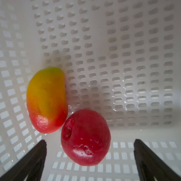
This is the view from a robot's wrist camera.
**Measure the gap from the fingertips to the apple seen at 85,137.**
1.4 centimetres

